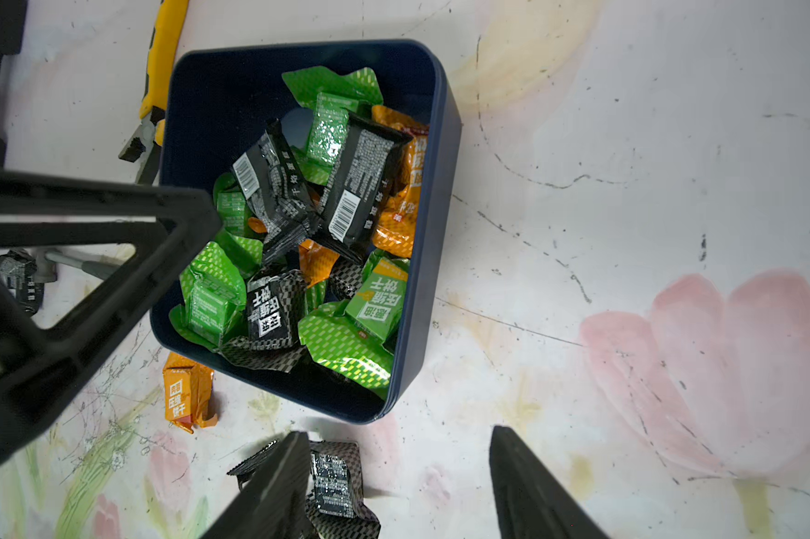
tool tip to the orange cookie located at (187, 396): 248 millimetres
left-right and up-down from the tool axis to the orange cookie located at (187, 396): 179 millimetres left, 118 millimetres down
